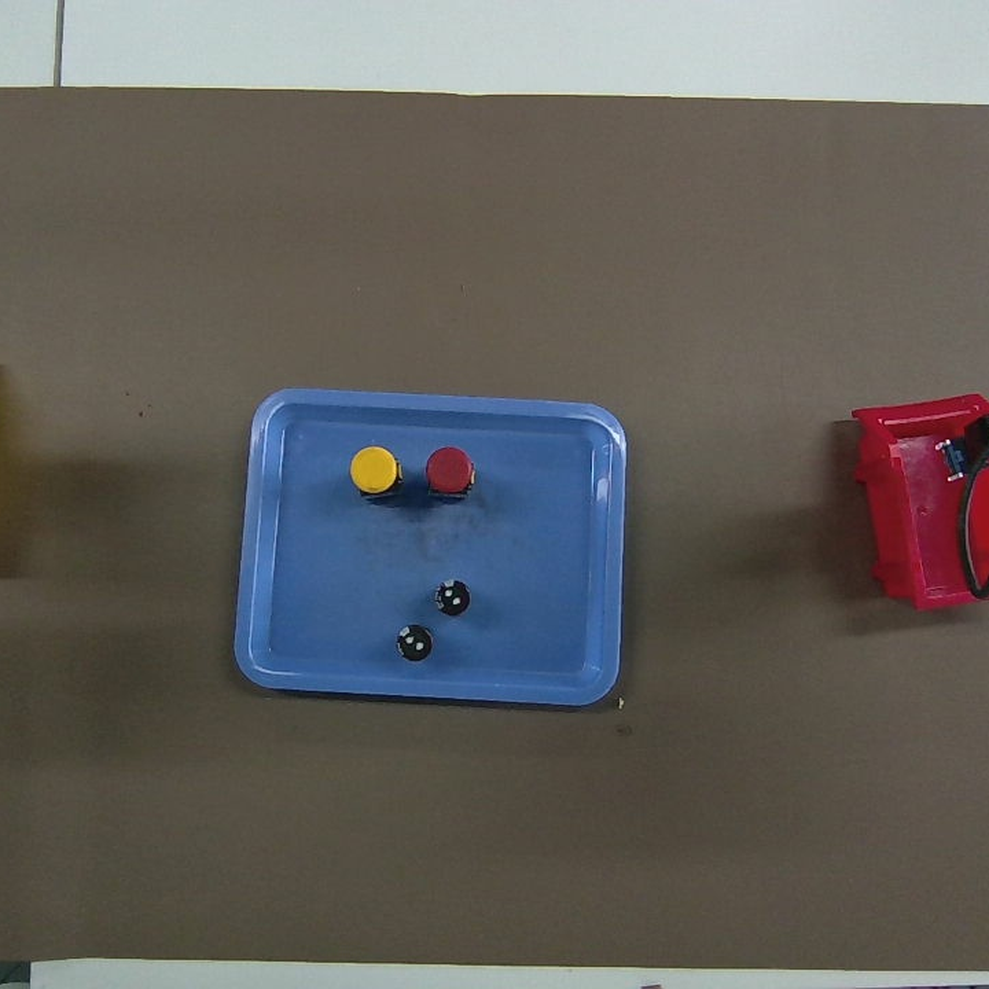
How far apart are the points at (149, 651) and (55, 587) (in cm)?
10.2
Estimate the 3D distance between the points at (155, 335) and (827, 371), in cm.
62.6
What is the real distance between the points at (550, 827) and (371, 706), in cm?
18.9
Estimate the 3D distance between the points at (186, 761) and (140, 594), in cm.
15.4
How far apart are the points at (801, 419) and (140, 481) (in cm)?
60.9
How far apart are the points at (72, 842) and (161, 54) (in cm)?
73.4
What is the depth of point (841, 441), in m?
0.859
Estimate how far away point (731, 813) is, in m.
0.820
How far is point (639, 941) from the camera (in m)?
0.814
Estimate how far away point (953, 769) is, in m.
0.831
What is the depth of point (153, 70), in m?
0.903
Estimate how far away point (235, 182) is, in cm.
88.8
